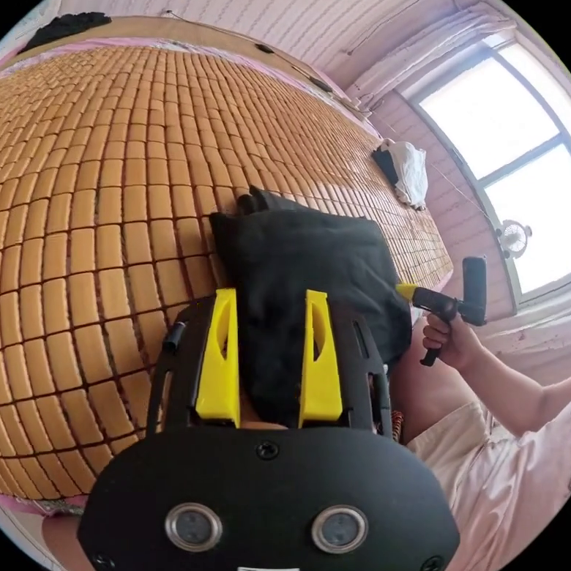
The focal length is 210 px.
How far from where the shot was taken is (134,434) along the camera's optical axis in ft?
0.326

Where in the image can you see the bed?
(68,236)

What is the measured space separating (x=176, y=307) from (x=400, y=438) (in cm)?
43.4

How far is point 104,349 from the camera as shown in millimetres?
110

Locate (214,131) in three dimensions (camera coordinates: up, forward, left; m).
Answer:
(0.240, 0.256, 0.107)

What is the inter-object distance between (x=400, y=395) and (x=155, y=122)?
26.15 inches

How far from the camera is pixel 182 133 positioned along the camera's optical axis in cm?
21.8

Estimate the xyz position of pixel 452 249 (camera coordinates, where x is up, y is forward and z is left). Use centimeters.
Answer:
(30.0, 138.9, -141.0)

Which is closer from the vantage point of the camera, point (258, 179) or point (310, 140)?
point (258, 179)

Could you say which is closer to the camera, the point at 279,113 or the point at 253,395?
the point at 253,395

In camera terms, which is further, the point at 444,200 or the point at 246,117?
the point at 444,200

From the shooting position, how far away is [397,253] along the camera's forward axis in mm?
478

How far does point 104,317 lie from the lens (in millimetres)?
117

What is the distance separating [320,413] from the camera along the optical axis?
0.060 m

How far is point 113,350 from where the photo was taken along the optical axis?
0.375ft

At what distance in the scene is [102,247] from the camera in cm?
12.9

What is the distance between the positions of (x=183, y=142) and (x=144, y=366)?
0.877 ft

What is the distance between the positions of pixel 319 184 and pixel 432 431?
49.5cm

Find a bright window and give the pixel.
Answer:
(529, 148)
